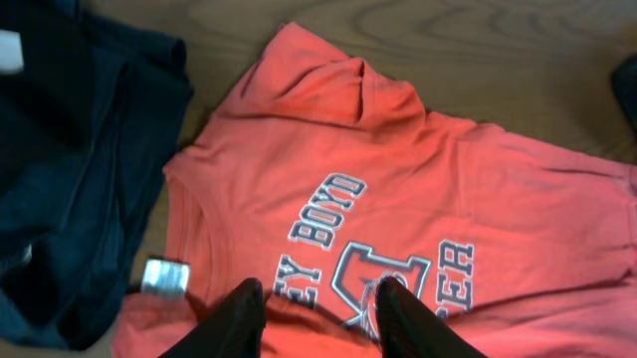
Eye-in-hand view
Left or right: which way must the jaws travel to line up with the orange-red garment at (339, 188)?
Right!
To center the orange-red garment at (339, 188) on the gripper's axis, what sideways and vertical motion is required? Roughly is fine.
It's 2 cm to the right and 9 cm down.
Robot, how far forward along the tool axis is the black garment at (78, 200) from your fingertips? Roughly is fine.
The black garment at (78, 200): 12 cm.
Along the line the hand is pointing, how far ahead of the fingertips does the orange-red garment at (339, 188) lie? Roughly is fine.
Approx. 24 cm.
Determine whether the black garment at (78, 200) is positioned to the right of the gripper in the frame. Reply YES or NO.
NO.
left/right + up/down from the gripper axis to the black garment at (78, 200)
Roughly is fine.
The alignment correction needed for the black garment at (78, 200) in the gripper's frame is 16 cm to the left and 4 cm down.
